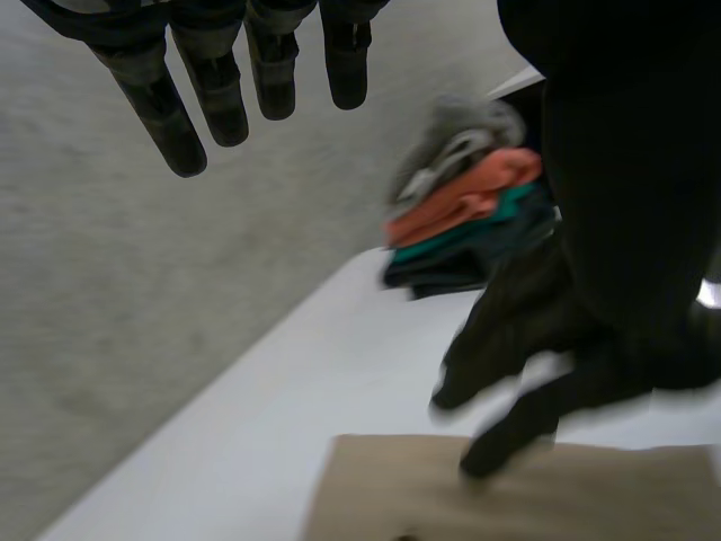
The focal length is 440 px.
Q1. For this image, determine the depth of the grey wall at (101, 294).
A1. 61.6 cm

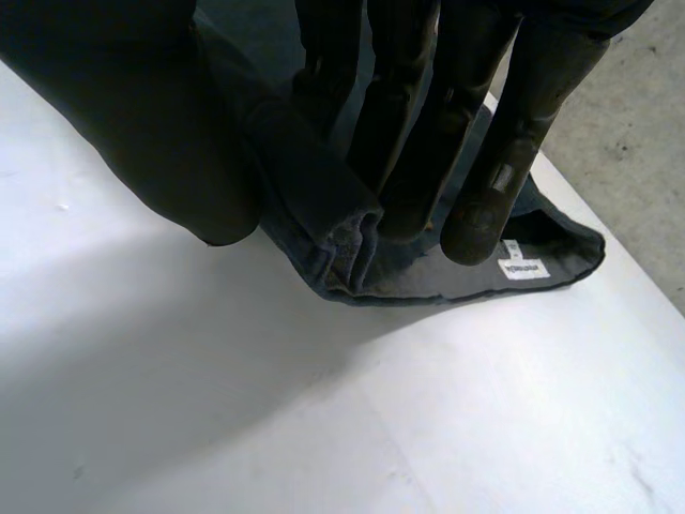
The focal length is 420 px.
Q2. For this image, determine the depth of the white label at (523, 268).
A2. 32.2 cm

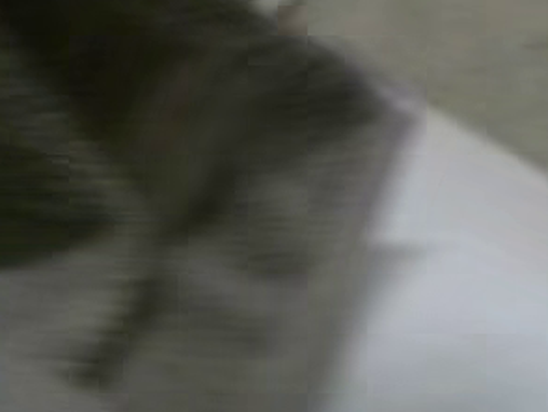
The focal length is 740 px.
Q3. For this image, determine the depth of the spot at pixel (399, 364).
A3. 28.4 cm

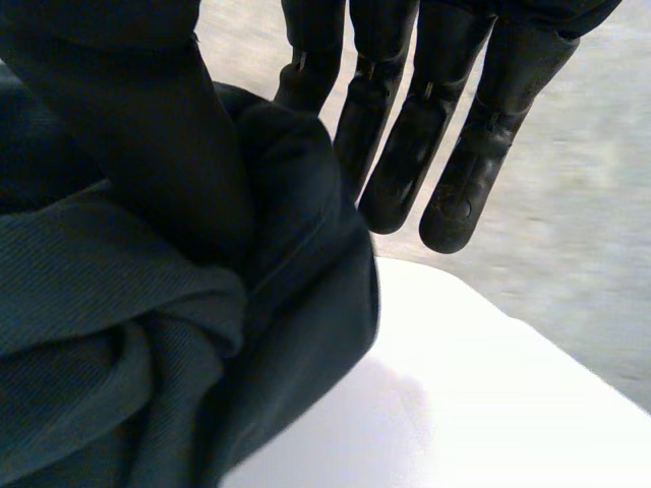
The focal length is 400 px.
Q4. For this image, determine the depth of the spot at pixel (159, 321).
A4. 6.5 cm

